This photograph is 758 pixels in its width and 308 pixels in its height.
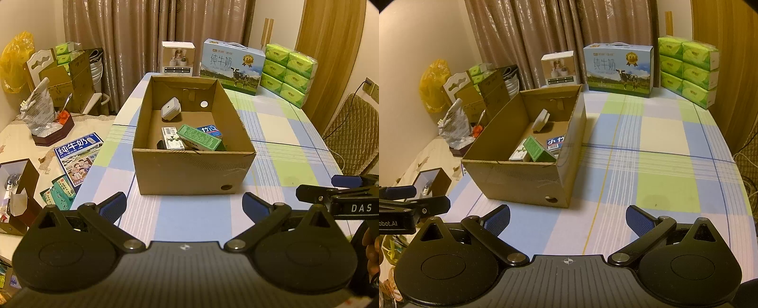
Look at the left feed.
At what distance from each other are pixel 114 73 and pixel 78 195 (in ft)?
5.17

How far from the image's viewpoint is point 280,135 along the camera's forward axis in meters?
0.56

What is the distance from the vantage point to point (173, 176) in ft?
1.05

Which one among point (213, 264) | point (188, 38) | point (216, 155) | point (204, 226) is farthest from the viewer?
point (188, 38)

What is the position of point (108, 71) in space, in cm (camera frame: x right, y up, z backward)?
(-75.9, 79.1, -152.0)

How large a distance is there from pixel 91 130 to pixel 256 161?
2.850 feet

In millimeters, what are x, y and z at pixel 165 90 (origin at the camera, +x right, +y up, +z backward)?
(-63, 193, -549)

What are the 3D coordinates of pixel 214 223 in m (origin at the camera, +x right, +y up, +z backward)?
(0.060, -0.146, -0.330)

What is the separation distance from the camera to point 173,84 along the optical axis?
1.755 ft

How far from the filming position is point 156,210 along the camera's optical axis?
1.118ft

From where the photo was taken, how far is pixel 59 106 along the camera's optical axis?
3.213 feet

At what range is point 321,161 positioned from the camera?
481 millimetres

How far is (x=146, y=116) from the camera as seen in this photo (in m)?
0.45

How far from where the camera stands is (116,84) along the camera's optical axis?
5.418ft

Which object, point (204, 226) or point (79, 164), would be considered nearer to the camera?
point (204, 226)

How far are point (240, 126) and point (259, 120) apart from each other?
11.99 inches

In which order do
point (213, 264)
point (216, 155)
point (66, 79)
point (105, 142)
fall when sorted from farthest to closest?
point (66, 79), point (105, 142), point (216, 155), point (213, 264)

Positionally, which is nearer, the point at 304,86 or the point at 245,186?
the point at 245,186

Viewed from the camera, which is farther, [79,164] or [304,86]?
[304,86]

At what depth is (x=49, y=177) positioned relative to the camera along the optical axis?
66.4 centimetres

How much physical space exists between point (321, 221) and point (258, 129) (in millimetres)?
554

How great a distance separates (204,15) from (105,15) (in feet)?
2.94

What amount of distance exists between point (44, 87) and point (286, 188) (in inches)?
50.15
